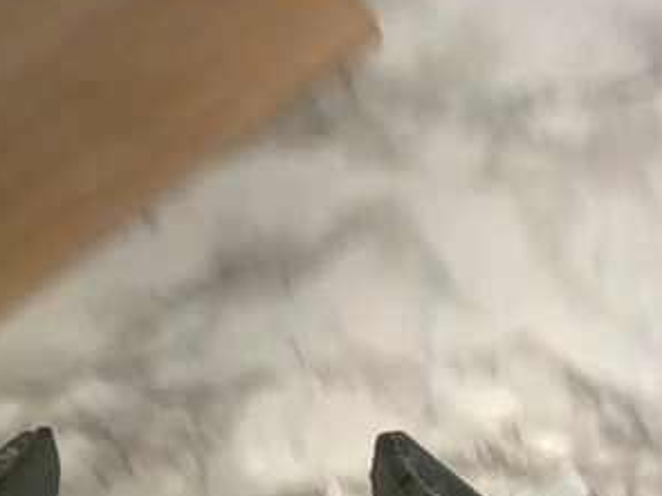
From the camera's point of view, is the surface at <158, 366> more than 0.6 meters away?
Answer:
No.
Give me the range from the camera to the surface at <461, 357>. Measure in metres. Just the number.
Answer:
0.335
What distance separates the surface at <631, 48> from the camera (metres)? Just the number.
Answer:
0.362
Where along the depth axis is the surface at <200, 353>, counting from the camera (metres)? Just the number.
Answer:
0.348
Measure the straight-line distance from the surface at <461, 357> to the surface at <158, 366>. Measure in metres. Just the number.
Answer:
0.119
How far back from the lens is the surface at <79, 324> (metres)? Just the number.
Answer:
0.357
